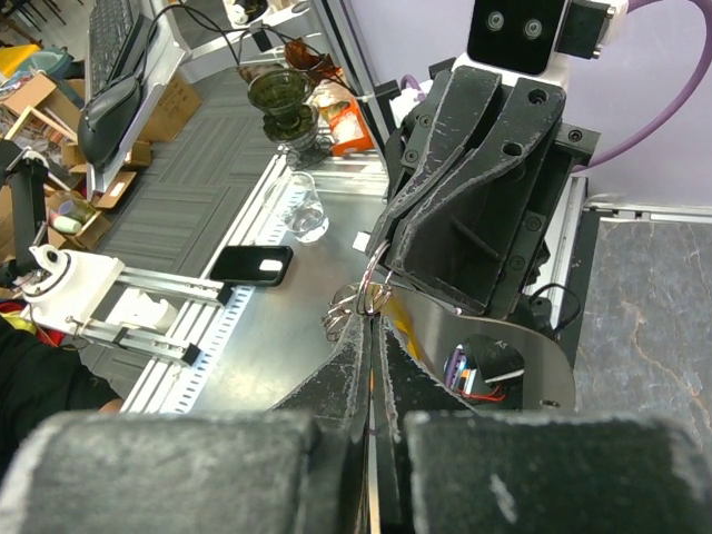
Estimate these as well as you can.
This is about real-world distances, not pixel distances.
I want to know how far the spot at column 185, row 278 is from the spot at column 454, row 500.
Approx. 0.855 m

How far back from the spot at column 485, row 59 is the spot at column 147, row 258 along the optical axis?
Approx. 2.049 m

I'm wondering how far the spot at column 473, row 76 is from the spot at column 130, row 239.
Approx. 2.499 m

